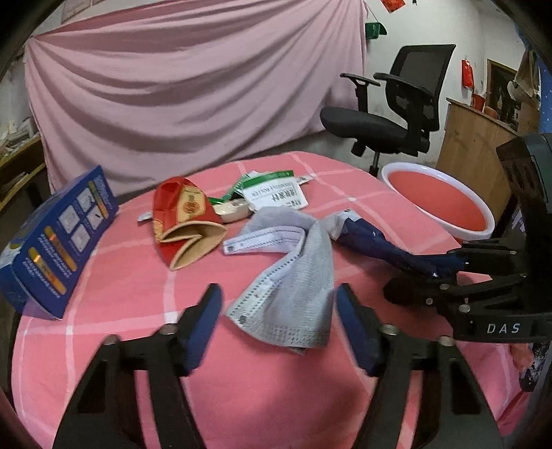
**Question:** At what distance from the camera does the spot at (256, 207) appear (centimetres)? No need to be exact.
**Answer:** 21 centimeters

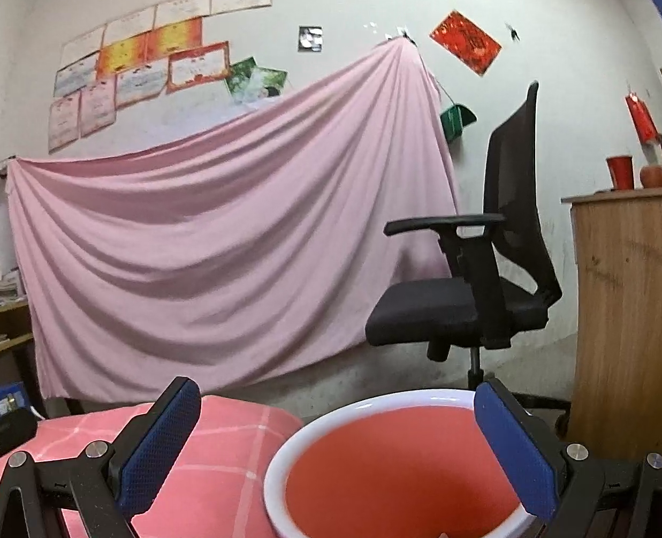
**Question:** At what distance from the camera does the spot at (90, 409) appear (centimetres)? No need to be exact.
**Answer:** 107 centimeters

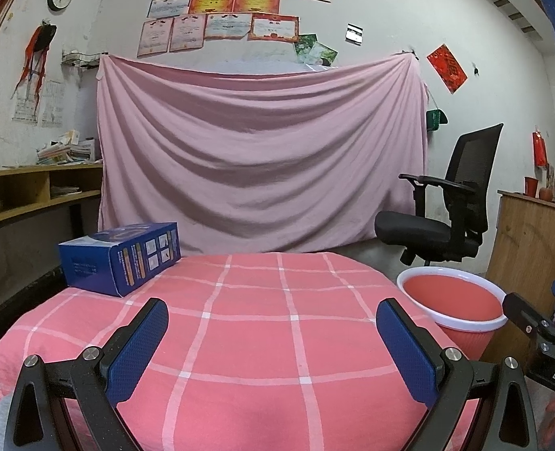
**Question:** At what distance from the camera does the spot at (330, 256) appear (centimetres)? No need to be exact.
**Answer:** 54 centimeters

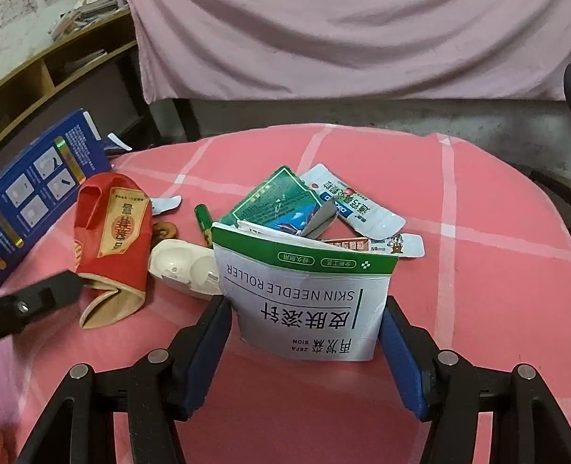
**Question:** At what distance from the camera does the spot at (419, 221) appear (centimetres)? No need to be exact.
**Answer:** 15 centimeters

